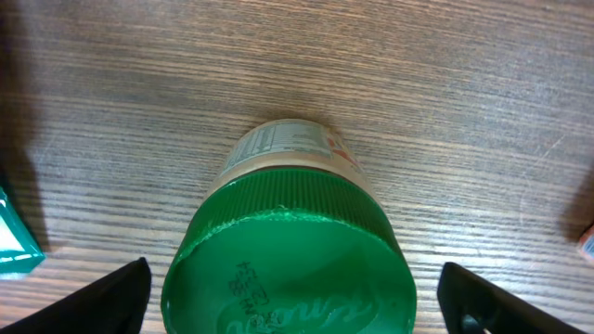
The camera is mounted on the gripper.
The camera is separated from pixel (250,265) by 6.9 cm.
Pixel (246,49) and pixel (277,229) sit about 9.3 cm from each other.
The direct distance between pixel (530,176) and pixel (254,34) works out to 15.3 cm.
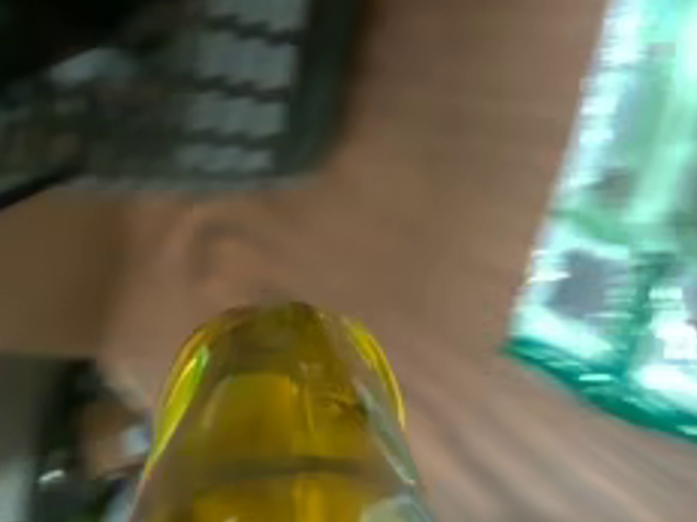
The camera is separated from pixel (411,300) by 57.7 cm.
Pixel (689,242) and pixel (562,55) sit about 15.2 cm from each other.
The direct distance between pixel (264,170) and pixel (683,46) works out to 32.6 cm.
